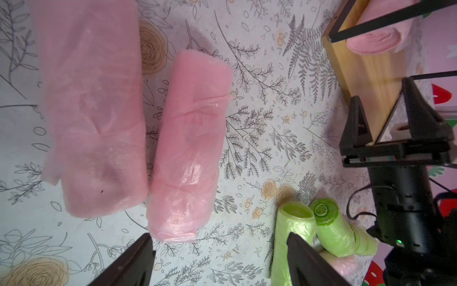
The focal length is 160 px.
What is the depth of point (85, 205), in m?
0.099
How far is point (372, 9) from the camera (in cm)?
23.1
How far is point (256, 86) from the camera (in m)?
0.196
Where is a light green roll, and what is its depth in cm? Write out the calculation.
Location: (335, 233)
Opposite edges: (317, 236), (345, 220)
Size in pixels = sqrt((345 - 317)**2 + (236 - 220)**2) = 32 px
Physical size ~ 5.4 cm
Distance = focal length * physical size / size in pixels = 160 * 5.4 / 32 = 27.0 cm
